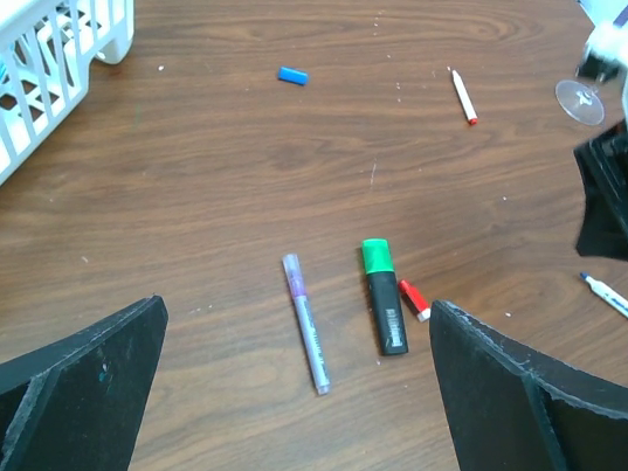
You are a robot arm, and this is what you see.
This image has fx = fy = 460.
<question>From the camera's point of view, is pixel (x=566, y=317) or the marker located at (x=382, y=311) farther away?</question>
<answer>pixel (x=566, y=317)</answer>
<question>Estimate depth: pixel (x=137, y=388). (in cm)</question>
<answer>12.6 cm</answer>
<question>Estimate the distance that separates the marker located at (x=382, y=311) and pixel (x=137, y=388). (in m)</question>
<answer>0.292 m</answer>
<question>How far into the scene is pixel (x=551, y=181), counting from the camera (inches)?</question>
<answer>21.5 in</answer>
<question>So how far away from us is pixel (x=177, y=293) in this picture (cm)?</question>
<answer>36.8 cm</answer>
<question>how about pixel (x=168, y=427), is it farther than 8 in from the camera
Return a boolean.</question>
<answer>true</answer>
